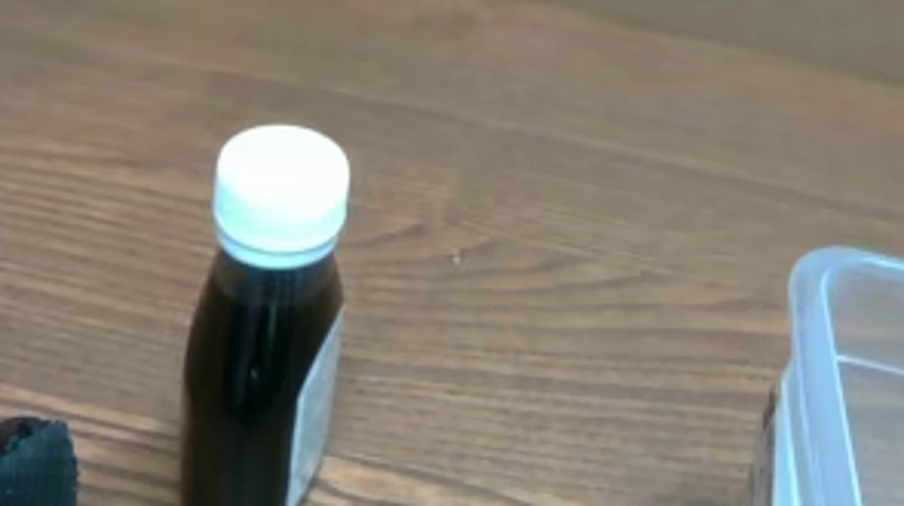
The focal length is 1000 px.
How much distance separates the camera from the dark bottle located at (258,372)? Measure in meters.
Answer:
0.231 m
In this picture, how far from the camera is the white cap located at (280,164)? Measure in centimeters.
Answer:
22.4 cm
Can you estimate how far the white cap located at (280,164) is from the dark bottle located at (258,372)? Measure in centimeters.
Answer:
5.0 cm
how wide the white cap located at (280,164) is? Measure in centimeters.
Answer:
2.8 cm
